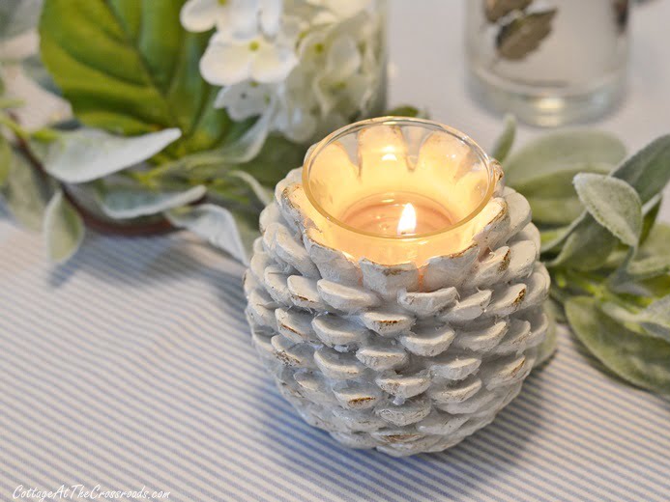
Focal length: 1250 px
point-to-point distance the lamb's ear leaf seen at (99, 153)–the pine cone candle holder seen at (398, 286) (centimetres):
16.7
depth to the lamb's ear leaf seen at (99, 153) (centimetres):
48.7
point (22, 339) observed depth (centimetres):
47.7
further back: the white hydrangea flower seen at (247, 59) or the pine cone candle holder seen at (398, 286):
white hydrangea flower
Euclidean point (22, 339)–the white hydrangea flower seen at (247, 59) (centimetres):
13.7
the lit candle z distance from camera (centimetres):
43.7
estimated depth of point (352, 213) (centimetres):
42.8
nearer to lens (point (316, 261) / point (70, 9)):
point (316, 261)
